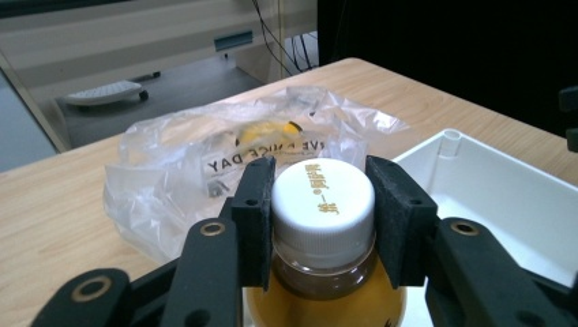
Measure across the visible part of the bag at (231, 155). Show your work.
Physical size ≈ 28.7 cm
Edges: (107, 213), (349, 101)
Size in the image = sqrt((349 - 107)^2 + (213 - 101)^2) = 267 px
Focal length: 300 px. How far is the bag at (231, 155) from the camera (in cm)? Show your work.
Depth = focal length * physical size / size in the image = 300 * 28.7 / 267 = 32.2 cm
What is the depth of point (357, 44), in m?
1.523
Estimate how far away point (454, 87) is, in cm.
136.3
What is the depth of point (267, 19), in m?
1.556
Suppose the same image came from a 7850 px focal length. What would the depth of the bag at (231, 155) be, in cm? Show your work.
Depth = focal length * physical size / size in the image = 7850 * 28.7 / 267 = 843.8 cm
